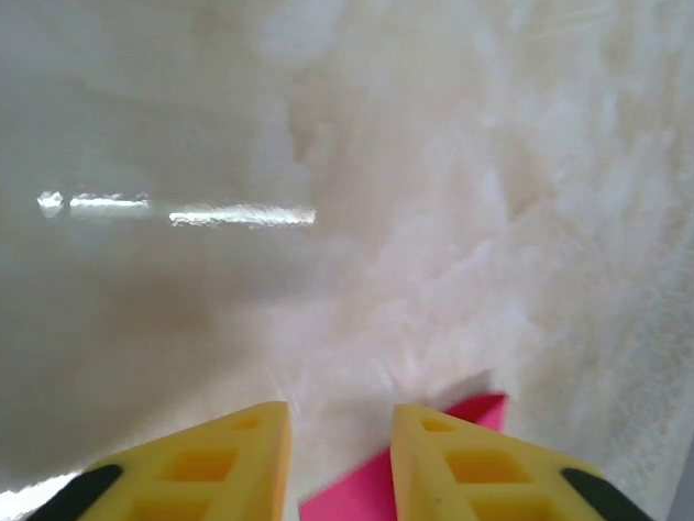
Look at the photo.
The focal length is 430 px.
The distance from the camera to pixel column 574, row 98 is 16.6 centimetres.
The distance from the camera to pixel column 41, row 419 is 7.7 centimetres.
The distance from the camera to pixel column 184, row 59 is 7.7 centimetres.
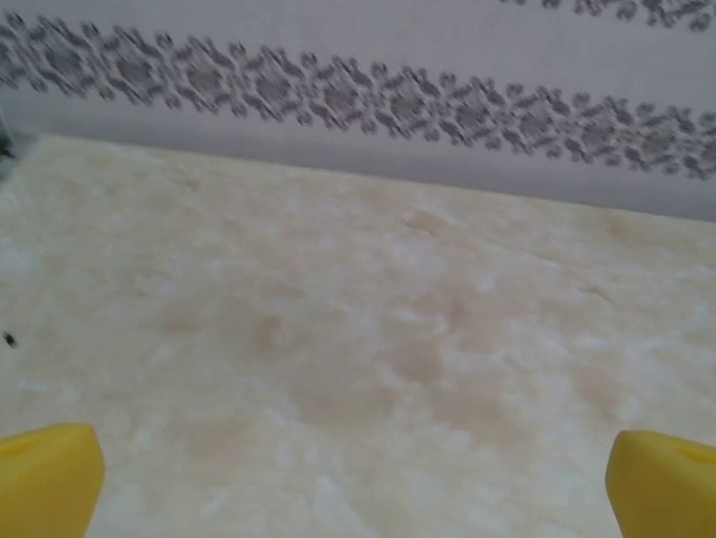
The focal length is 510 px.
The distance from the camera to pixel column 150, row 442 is 30.5 centimetres.
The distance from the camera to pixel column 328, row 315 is 38.2 centimetres.
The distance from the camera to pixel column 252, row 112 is 46.2 centimetres.
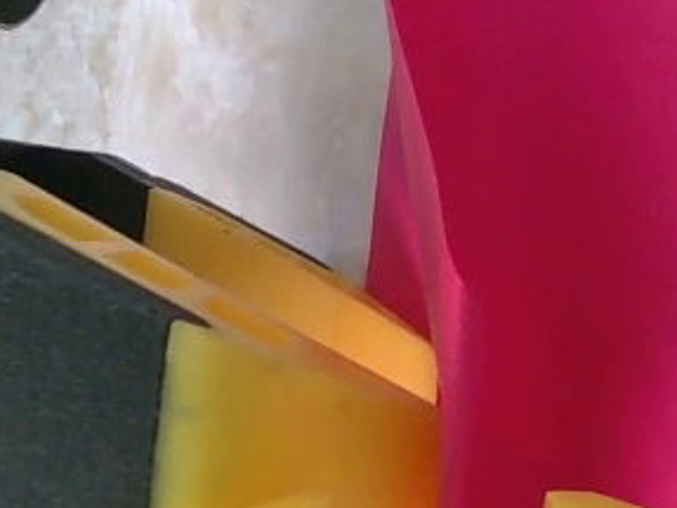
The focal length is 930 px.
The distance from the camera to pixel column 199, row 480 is 8.8 centimetres.
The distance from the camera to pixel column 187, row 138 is 27.8 centimetres.
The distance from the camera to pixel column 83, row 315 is 9.2 centimetres.
